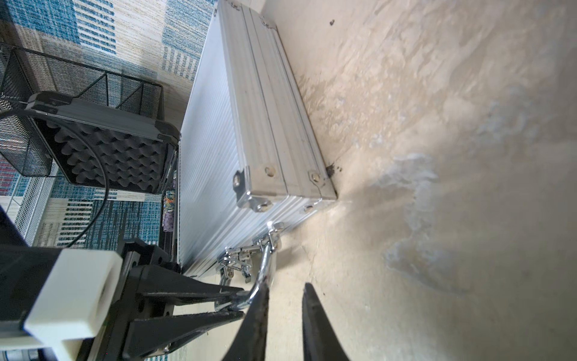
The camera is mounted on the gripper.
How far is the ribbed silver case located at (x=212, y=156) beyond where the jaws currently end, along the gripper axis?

Something like 11.2 centimeters.

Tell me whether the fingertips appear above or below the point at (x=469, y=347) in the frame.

In the frame, the fingertips are above the point at (x=469, y=347).

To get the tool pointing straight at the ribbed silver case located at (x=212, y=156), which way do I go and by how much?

The move is 6.8 centimeters to the left and 2.2 centimeters up.

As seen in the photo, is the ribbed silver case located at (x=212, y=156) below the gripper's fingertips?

No.

